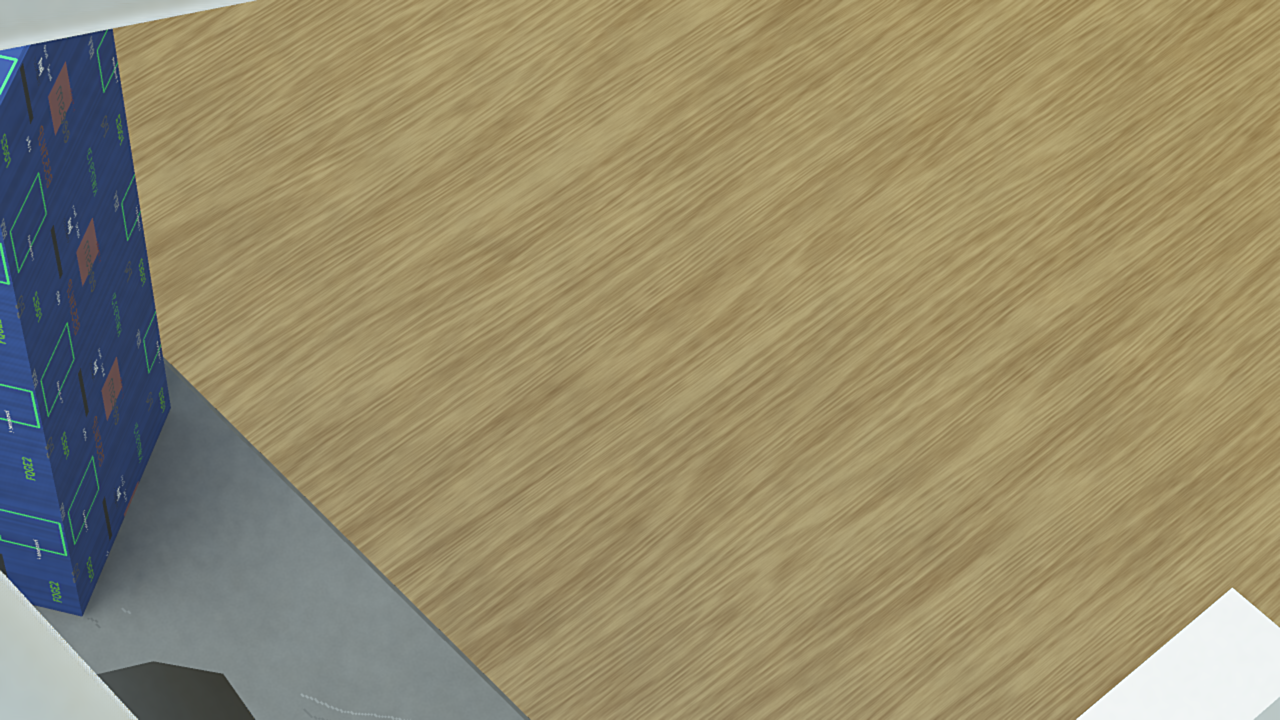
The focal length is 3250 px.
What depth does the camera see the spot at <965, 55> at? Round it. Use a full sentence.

The spot at <965, 55> appears at a camera distance of 2.2 meters.

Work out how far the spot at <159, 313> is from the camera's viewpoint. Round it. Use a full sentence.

Looking through the camera, the spot at <159, 313> is about 2.0 meters away.

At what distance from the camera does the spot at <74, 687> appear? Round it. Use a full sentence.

The range from the camera to the spot at <74, 687> is 0.5 meters.

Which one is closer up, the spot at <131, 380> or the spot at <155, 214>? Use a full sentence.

Of the spot at <131, 380> and the spot at <155, 214>, nearest the camera position is the spot at <131, 380>.

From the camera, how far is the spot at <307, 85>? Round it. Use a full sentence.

In camera coordinates, the spot at <307, 85> has a depth of 2.2 meters.

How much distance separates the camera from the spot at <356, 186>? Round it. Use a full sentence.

The z-distance from the camera to the spot at <356, 186> is 2.1 meters.

